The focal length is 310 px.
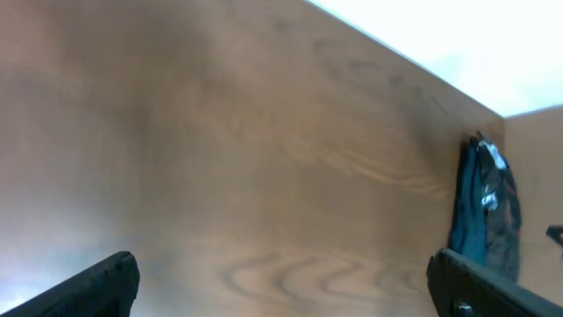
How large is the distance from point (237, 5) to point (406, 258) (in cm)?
64.1

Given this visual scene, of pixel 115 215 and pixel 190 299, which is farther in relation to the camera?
pixel 190 299

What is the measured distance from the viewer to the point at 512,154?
0.992m

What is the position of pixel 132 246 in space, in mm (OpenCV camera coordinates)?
(-205, 121, 425)

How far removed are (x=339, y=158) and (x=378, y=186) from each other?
12.3 cm

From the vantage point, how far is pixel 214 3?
0.538 m

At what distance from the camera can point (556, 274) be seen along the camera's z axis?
82.6 centimetres

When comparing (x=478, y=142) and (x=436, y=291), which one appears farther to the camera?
(x=478, y=142)

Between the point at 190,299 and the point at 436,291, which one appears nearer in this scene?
the point at 436,291

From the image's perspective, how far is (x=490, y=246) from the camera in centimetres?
80.9

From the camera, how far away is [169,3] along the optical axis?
1.631 feet

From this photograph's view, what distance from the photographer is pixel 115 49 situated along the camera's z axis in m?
0.447

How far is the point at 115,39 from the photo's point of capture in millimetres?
449

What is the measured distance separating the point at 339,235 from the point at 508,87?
2.295 feet

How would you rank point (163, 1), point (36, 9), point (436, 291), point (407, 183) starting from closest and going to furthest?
point (436, 291) < point (36, 9) < point (163, 1) < point (407, 183)

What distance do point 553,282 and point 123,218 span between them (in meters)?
1.069

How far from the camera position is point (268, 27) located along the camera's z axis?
0.591m

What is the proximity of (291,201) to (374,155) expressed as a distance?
24.3 cm

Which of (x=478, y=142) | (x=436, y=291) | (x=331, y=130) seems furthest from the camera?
(x=478, y=142)

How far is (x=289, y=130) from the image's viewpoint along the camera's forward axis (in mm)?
583

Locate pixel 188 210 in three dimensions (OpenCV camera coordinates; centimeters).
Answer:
(-14.1, 7.8, 46.9)

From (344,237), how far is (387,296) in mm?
174

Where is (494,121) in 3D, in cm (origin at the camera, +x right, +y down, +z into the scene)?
(70.1, -12.3, 100.0)
